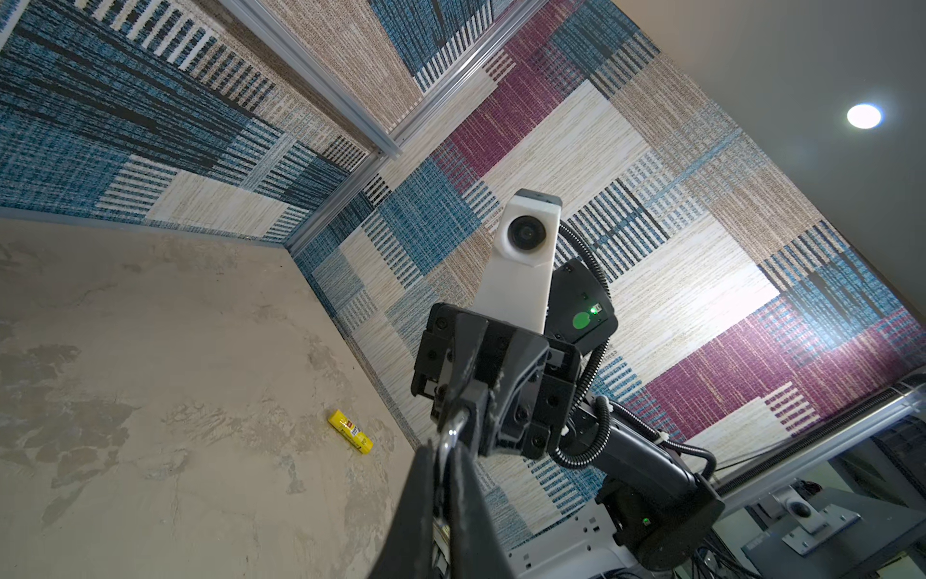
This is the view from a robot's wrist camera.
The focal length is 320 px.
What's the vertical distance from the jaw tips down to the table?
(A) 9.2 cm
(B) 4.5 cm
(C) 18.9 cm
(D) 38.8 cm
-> (D) 38.8 cm
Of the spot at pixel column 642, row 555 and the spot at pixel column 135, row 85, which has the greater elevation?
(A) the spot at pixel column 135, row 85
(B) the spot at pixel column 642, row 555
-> (B) the spot at pixel column 642, row 555
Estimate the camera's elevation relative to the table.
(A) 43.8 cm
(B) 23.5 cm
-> (A) 43.8 cm
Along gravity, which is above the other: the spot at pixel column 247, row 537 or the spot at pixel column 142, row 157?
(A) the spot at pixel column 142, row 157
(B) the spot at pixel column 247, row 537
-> (A) the spot at pixel column 142, row 157
